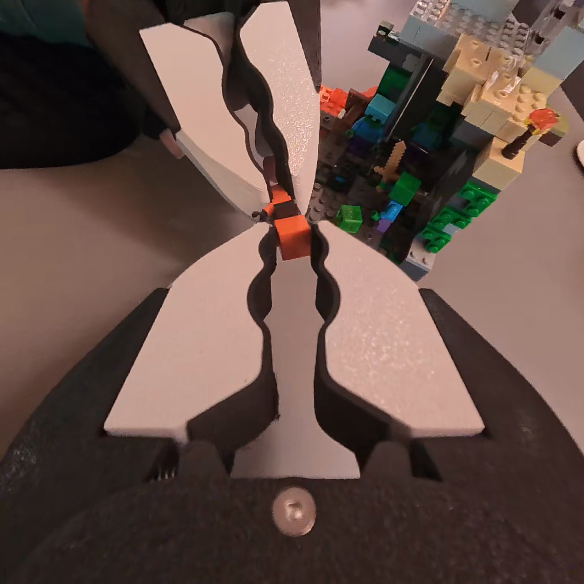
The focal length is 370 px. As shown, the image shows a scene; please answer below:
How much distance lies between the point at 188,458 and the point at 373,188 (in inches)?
8.66

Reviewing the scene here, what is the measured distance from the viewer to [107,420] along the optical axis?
6.8 cm

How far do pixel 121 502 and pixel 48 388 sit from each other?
14.5 centimetres

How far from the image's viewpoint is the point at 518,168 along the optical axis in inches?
6.29

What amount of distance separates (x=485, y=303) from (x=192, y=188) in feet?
0.650

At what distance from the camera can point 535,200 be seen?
0.282 m

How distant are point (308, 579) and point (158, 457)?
0.094 feet

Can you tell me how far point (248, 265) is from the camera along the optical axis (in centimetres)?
10.3

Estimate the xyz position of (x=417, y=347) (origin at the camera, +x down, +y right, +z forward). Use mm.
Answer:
(11, 27, 80)

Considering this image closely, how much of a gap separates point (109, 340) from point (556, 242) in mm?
302

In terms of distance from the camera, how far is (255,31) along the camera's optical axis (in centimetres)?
14.3

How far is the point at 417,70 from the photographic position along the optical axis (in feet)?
0.700

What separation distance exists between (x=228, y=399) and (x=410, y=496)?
0.033 meters

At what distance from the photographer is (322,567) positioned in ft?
0.159

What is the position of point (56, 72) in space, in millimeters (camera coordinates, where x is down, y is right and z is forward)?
(-137, -146, 216)

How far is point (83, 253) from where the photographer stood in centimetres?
19.7

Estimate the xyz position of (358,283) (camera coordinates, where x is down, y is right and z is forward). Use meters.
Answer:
(-0.003, 0.017, 0.097)

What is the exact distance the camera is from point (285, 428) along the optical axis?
7.24 inches
